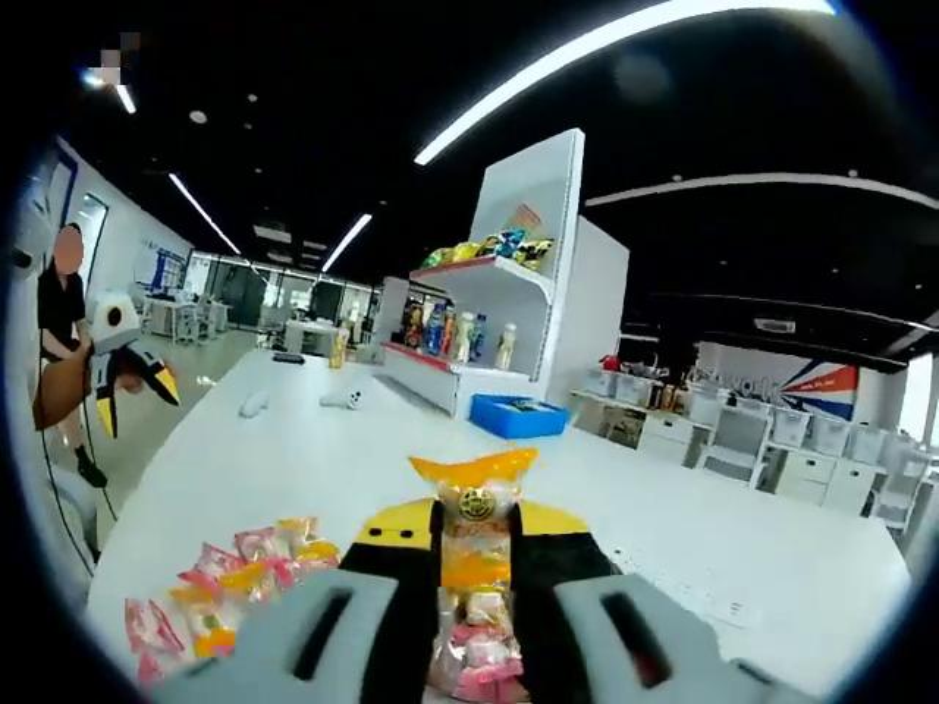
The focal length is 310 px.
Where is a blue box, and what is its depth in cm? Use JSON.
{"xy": [515, 415], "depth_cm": 83.5}
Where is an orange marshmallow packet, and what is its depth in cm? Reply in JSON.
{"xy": [471, 508], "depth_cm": 10.3}
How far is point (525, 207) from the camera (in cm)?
132.3
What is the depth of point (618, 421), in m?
4.067
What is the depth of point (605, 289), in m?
3.162
